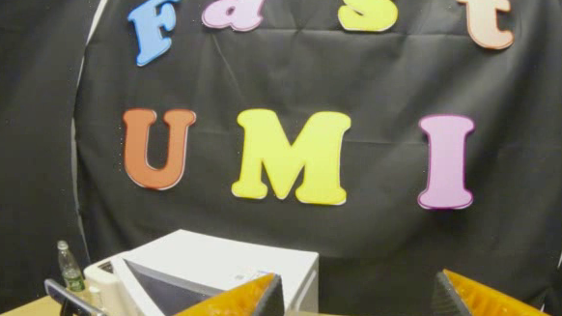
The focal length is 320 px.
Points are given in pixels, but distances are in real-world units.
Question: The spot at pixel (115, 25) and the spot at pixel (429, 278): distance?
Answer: About 1641 mm.

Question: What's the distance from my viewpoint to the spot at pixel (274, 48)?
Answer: Maybe 957 mm.

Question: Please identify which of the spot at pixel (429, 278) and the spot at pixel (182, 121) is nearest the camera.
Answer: The spot at pixel (429, 278).

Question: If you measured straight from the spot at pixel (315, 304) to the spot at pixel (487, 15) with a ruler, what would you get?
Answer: Looks like 1132 mm.

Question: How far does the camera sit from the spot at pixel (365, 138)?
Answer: About 890 mm.

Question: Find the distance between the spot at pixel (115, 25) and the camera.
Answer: Depth: 1102 mm.

